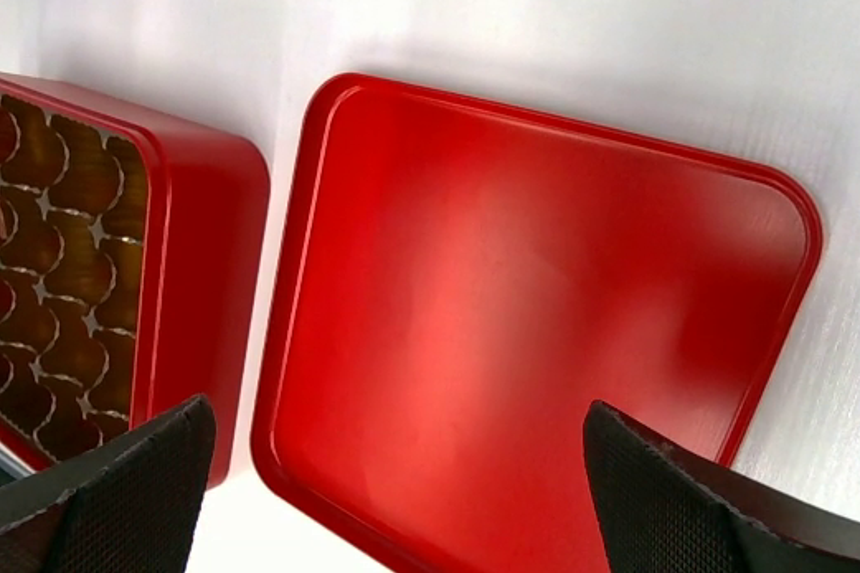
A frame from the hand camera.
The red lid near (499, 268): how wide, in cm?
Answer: 18.7
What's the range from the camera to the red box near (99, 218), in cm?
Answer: 27.8
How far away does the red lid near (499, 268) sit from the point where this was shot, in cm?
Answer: 23.0
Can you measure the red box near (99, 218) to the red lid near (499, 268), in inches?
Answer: 6.9
